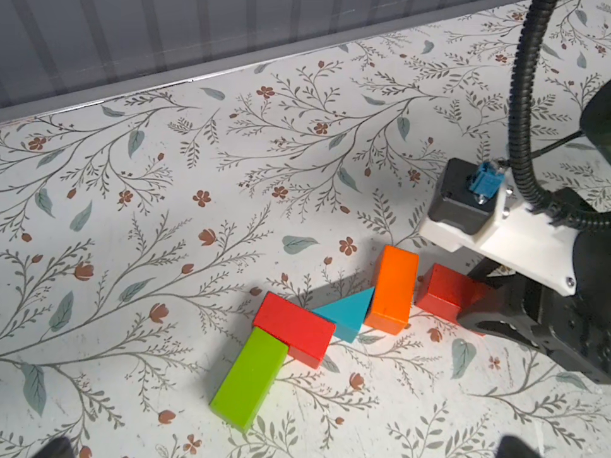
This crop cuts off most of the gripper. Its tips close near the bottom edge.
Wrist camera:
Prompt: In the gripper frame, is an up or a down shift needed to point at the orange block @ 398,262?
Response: down

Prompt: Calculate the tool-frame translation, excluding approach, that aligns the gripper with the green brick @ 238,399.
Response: left: 3.0 cm, then down: 14.8 cm

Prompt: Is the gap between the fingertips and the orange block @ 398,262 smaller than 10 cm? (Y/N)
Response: N

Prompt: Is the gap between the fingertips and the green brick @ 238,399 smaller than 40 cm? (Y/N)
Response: Y

